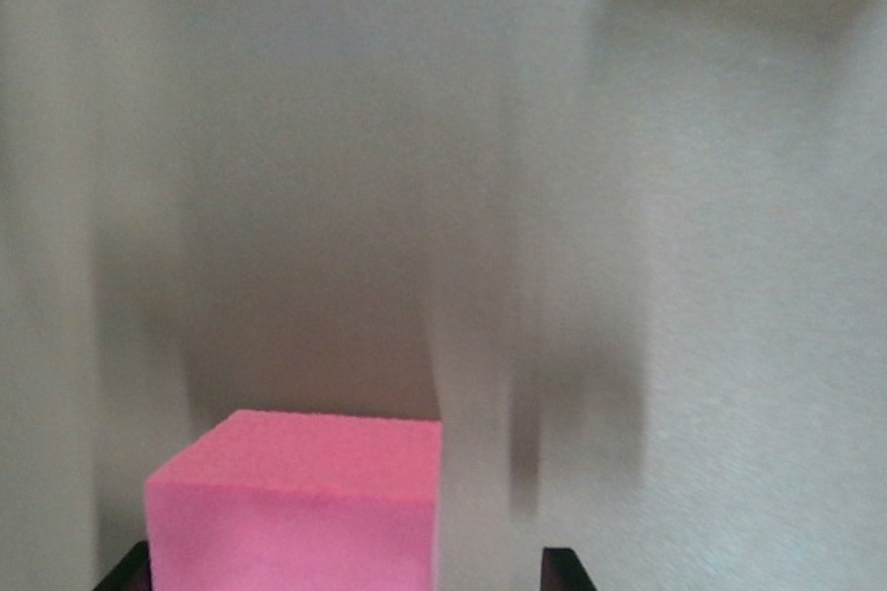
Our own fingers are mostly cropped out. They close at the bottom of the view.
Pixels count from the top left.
how should the end effector move to reach the pink-red block, relative to itself
[metres] Positive means right and down and forward.
[-0.011, -0.029, -0.033]
